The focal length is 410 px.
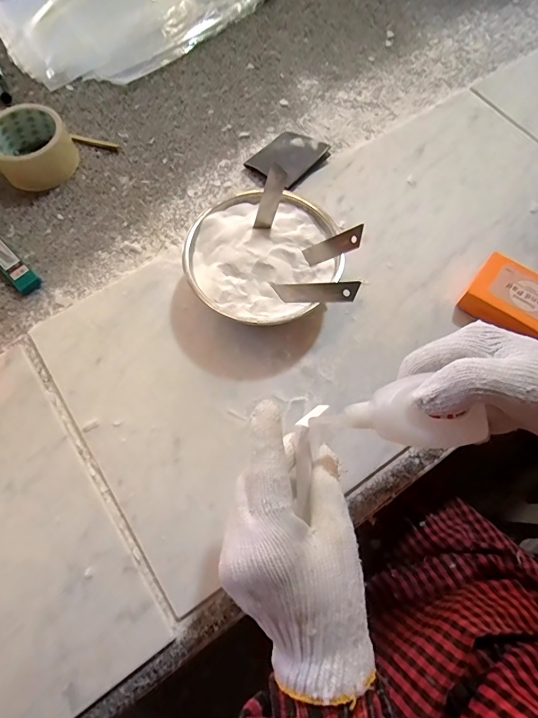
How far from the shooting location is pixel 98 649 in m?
0.317

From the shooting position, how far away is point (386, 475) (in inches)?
14.53

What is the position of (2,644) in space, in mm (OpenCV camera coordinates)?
(-203, 218, 316)

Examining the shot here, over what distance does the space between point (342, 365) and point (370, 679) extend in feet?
0.792

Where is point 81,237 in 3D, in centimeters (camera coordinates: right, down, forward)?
(-21.4, -13.8, 47.2)

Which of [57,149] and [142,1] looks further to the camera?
[142,1]

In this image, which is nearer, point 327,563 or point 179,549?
point 327,563

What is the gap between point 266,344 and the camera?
409mm

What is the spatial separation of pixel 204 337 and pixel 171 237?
136 millimetres

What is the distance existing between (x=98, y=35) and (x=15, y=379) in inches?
21.07

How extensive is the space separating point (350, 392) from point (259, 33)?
1.858 feet

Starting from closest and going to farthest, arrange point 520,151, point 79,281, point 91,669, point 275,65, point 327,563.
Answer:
point 327,563 < point 91,669 < point 79,281 < point 520,151 < point 275,65

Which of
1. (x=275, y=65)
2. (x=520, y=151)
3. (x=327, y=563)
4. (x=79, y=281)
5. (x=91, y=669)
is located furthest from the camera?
(x=275, y=65)

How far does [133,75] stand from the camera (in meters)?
0.578

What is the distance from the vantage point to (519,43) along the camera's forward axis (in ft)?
1.942

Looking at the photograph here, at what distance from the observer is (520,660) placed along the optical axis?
0.879 ft

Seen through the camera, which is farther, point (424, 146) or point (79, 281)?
point (424, 146)

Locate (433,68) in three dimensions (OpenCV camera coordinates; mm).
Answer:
(228, -401, 573)

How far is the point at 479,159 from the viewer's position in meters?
0.494

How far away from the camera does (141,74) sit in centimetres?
58.0

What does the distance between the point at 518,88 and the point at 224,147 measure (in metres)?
0.394

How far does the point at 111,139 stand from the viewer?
20.87 inches

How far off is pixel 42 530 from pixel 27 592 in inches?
1.81
